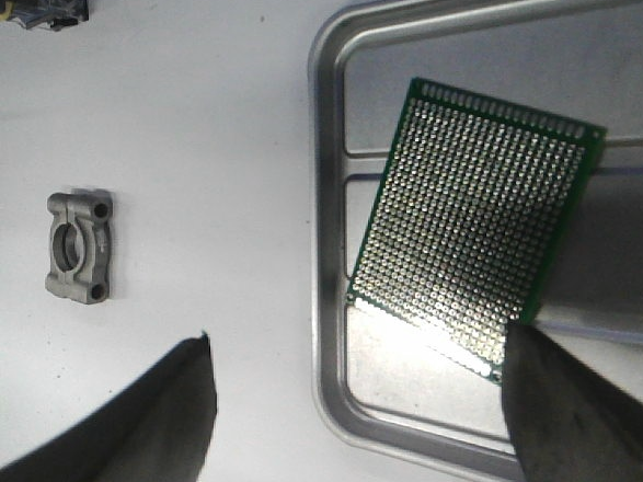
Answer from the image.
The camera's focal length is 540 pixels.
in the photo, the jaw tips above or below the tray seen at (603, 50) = Below
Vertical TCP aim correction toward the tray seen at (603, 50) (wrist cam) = Up
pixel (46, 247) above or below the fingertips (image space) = Above
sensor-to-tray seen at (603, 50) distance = 0.146 m
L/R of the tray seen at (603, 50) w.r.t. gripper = Right
